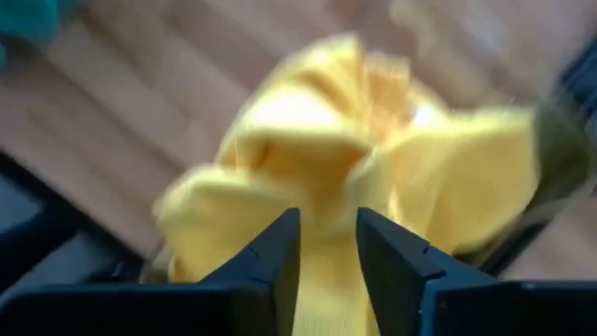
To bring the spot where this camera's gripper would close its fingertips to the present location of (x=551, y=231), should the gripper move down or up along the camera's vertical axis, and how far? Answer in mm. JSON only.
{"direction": "down", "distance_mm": 40}

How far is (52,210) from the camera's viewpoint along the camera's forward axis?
0.935 feet

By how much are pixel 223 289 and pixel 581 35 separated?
355mm

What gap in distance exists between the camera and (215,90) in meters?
0.266

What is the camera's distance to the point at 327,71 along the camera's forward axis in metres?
0.156

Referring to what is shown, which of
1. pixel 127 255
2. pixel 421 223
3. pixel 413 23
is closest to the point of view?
pixel 421 223

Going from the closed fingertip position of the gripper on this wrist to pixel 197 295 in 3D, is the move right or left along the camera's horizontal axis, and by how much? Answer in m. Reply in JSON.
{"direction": "left", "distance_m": 0.023}

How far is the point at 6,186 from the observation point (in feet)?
0.923

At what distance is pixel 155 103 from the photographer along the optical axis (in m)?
0.268

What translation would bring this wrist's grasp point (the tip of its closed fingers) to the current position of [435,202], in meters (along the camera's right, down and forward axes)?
(0.066, 0.001, 0.069)

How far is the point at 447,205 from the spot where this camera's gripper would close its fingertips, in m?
0.106

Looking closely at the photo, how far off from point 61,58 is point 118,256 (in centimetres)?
18.6

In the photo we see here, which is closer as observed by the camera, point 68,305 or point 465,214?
point 68,305

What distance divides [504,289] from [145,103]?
0.294 metres

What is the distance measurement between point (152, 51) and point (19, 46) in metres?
0.116

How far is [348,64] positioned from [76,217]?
0.287 metres

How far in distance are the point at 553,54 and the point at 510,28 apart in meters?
0.045

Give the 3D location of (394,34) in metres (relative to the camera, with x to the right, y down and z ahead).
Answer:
(0.076, -0.115, 0.258)

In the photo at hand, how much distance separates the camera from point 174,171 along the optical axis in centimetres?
27.8

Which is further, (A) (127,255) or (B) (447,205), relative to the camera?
(A) (127,255)

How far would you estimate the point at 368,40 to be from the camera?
0.259 m

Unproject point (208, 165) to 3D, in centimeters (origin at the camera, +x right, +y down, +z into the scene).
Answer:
(-8.8, -0.3, 27.7)

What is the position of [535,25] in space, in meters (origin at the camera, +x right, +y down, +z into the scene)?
(0.197, -0.122, 0.257)

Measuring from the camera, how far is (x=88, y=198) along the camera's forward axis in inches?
11.12

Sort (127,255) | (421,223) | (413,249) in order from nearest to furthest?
(413,249) → (421,223) → (127,255)

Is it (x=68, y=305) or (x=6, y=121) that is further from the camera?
(x=6, y=121)

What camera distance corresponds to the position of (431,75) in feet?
0.864
